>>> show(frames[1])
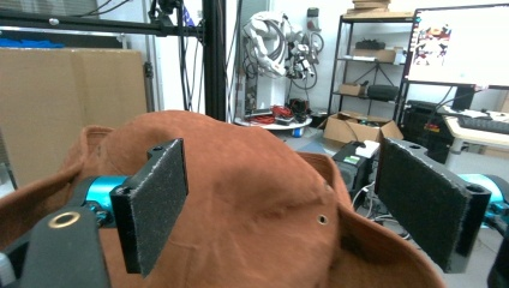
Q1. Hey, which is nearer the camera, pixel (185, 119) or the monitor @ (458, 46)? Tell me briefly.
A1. Pixel (185, 119), I think.

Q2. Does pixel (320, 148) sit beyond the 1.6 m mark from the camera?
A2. yep

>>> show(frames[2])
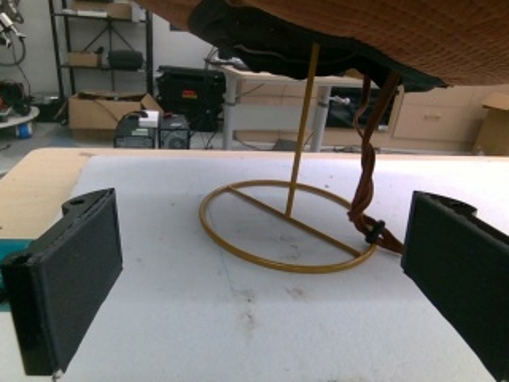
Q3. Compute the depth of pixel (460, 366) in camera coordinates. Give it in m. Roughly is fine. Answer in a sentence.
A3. I'd estimate 0.2 m.

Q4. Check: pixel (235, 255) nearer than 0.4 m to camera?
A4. yep

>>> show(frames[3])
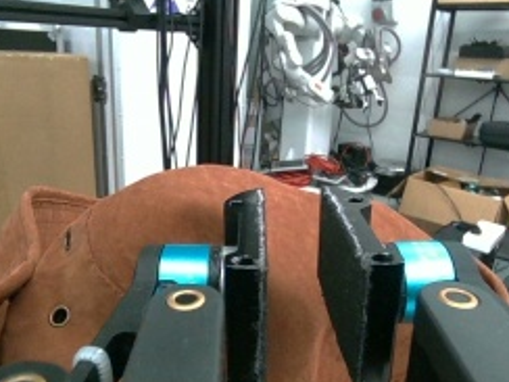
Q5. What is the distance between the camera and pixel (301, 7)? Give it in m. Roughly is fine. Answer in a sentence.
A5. That's 2.8 m.

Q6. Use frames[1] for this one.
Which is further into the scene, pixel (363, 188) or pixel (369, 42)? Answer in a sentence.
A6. Pixel (369, 42) sits farther back.

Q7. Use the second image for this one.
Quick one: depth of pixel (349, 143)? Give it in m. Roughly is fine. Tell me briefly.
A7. About 3.0 m from the camera.

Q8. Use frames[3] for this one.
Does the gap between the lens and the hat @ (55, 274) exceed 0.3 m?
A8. nope

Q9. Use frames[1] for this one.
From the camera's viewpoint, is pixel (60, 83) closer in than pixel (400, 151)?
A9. nope

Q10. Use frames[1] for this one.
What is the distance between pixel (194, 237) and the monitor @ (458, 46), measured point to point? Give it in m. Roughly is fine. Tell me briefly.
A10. About 1.6 m apart.

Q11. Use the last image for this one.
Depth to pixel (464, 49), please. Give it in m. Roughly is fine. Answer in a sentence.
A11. The camera is 2.9 m from pixel (464, 49).

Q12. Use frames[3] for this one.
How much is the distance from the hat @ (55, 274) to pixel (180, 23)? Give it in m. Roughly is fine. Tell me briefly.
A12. Best guess: 1.1 m.

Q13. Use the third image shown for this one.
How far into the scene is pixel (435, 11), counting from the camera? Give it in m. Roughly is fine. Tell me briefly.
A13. 2.8 m from the camera.

